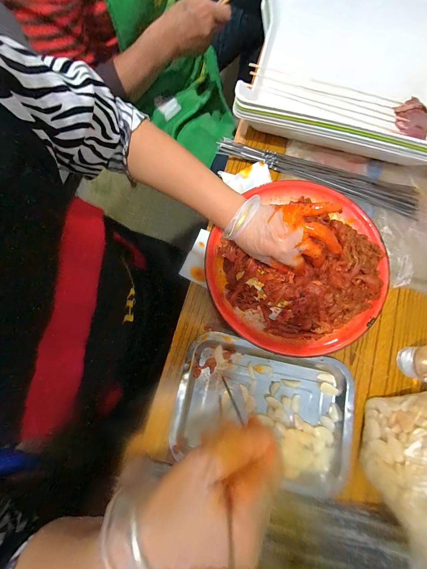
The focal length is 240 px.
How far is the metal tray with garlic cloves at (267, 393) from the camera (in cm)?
35.6
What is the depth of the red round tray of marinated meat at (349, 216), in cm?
38.0
